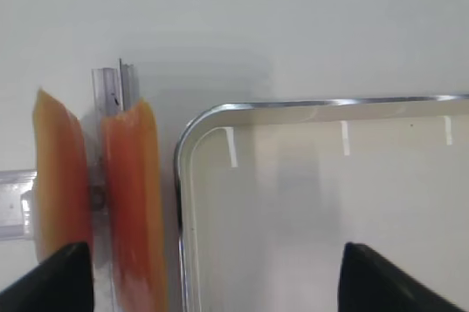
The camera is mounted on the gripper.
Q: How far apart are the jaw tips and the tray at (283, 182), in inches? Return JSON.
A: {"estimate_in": 5.3}
